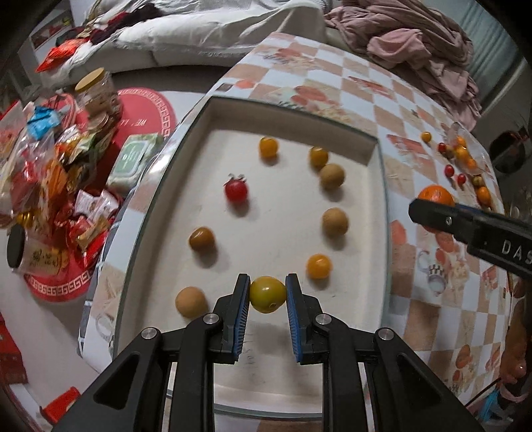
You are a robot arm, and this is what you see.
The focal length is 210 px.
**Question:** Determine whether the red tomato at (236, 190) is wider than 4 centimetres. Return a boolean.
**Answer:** false

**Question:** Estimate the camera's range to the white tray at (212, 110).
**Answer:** ~20.9 centimetres

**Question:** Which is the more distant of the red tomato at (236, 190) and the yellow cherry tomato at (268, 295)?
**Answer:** the red tomato

